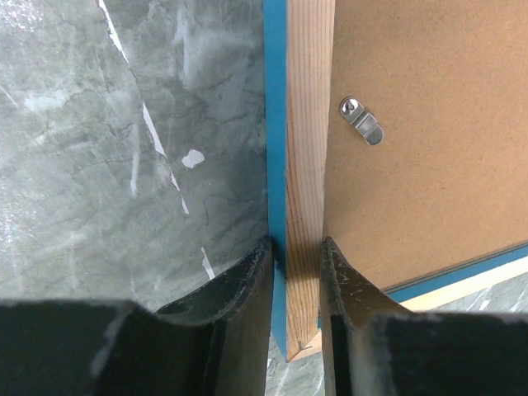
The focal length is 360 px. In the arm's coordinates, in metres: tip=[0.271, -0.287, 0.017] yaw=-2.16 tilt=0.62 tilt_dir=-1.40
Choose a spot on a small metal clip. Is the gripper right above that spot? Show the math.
Small metal clip: at (359, 117)
Going straight down, the gripper lands at: (298, 241)
Offset right in the picture ~ 0.023 m
Offset up in the picture ~ 0.050 m
Picture right, in the arm's axes = (cos(yaw), sin(yaw)) = (cos(-2.16), sin(-2.16)) = (-0.556, -0.831)
Picture up, in the arm's axes = (-sin(yaw), cos(yaw)) = (0.831, -0.556)
Move = offset right * picture right + offset up * picture up = 0.023 * (-0.556, -0.831) + 0.050 * (0.831, -0.556) = (0.029, -0.047) m
Target = tip + move = (0.271, -0.287) + (0.029, -0.047) = (0.300, -0.334) m
Distance to move = sqrt(0.029**2 + (-0.047)**2) = 0.055 m
Lined up (within 0.02 m)? 0.055 >= 0.02, so no
